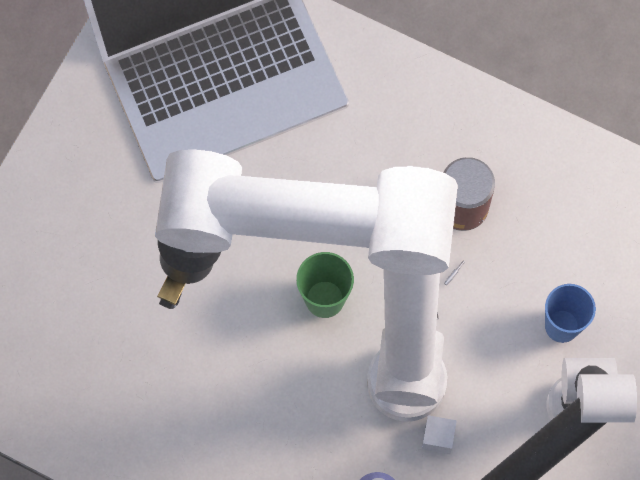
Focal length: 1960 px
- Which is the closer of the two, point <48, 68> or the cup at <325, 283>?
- the cup at <325, 283>
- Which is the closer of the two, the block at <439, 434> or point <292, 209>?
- point <292, 209>
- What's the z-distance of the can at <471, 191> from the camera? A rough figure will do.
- 9 feet
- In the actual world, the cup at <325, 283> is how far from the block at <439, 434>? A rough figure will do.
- 1 foot
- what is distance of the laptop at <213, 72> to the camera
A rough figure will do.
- 9 feet
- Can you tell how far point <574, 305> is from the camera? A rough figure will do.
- 9 feet
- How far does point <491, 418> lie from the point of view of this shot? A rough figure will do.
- 9 feet
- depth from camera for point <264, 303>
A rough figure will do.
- 9 feet
